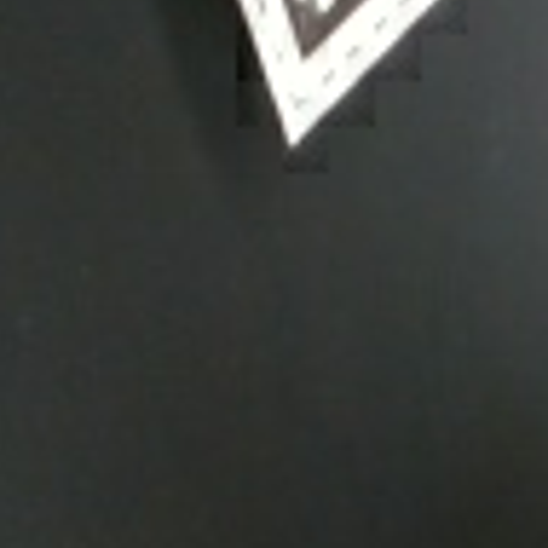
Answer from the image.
Q: What is the distance between the camera and the surface at 268,504, in mm? Tell me briefly.
A: 187mm or so.
Q: Along the viewing direction, how far away is the surface at 302,423, in mm? Tell me briefly.
A: Close to 184mm.
Q: What's the depth to the surface at 129,31, in mm? Tell me briefly.
A: Roughly 176mm from the viewpoint.
Q: From where this photo was taken, how far away is the surface at 8,423, in mm? Tell me briefly.
A: Roughly 189mm.
Q: Any idea how far the surface at 129,31 is from the surface at 49,452, in mm? Tell me briefly.
A: roughly 50mm
Q: Please report the distance between the lens and the surface at 49,452. Report lengths in mm. Tell me briefly.
A: Estimated at 189mm.
Q: So how far away from us is the surface at 487,320 in this picture, in mm? Tell me briefly.
A: About 178mm.
Q: How far away does the surface at 175,475 sit from the point where this was shot, in mm? Tell me briefly.
A: 188mm, roughly.
